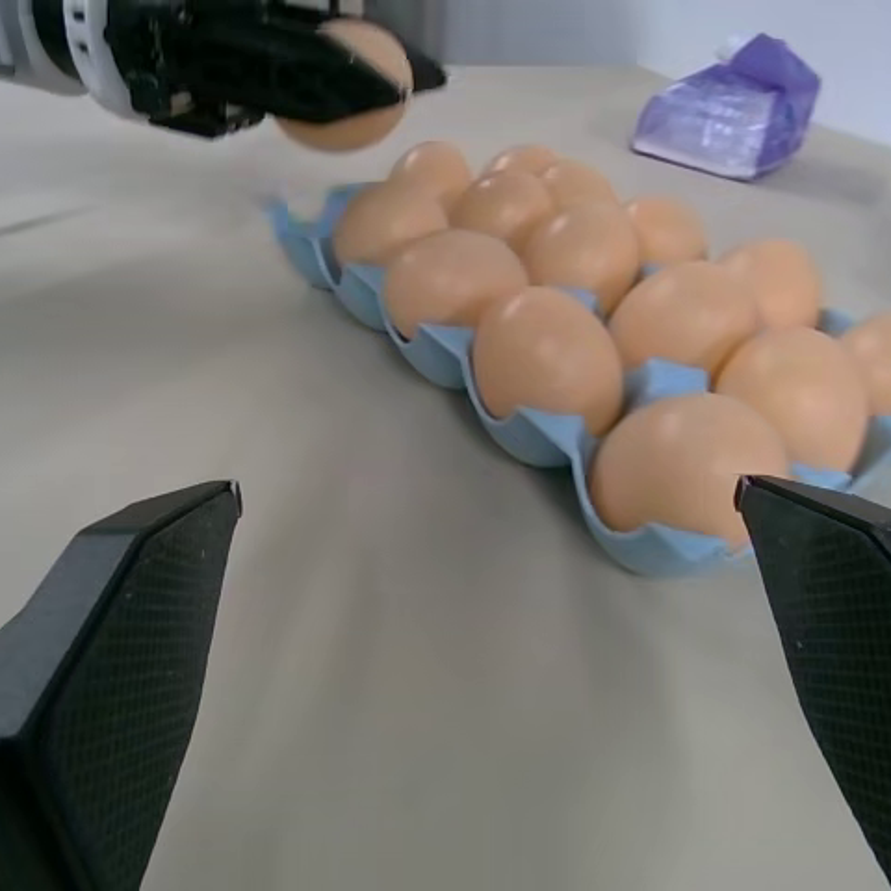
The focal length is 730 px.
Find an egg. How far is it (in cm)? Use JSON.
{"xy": [340, 134], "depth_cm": 26.7}
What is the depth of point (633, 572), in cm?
19.2
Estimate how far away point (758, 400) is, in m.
0.20
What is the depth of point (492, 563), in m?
0.19
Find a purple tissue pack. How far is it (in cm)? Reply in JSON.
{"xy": [730, 106], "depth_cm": 52.8}
